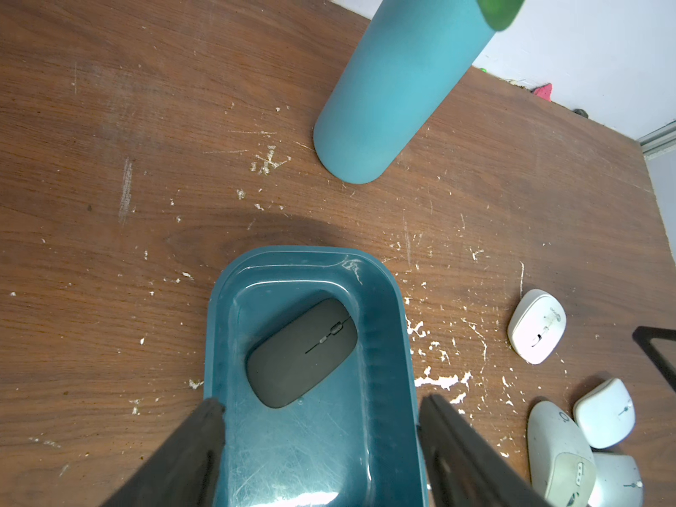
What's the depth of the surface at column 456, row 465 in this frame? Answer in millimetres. around 75 millimetres
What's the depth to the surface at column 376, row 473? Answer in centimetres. around 26 centimetres
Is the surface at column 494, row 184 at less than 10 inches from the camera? nope
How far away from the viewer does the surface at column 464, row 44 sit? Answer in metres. around 0.20 metres
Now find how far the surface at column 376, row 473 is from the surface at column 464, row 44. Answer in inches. around 13 inches
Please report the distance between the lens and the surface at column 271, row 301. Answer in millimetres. around 267 millimetres
